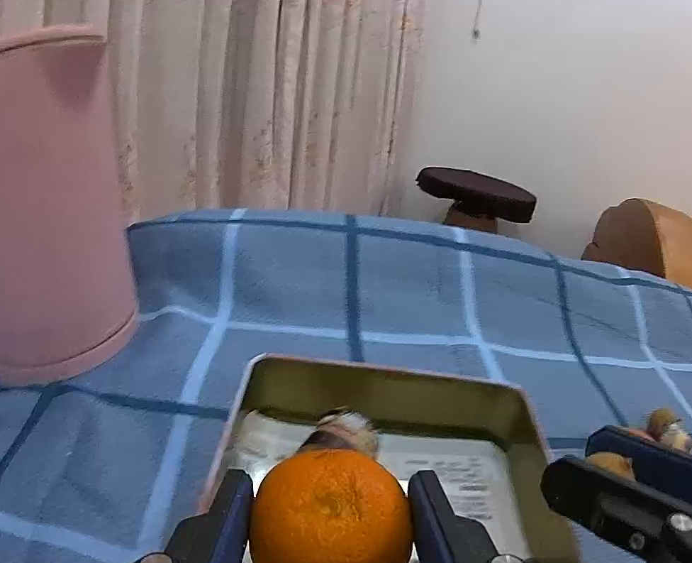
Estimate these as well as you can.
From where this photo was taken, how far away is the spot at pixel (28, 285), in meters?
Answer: 0.220
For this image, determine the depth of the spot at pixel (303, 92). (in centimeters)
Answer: 149.4
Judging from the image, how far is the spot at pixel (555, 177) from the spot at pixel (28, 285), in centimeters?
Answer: 262.0
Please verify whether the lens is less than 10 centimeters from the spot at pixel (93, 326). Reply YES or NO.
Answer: NO
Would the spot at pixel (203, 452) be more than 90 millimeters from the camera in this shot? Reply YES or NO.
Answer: YES
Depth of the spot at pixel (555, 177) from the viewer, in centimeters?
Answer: 232.7
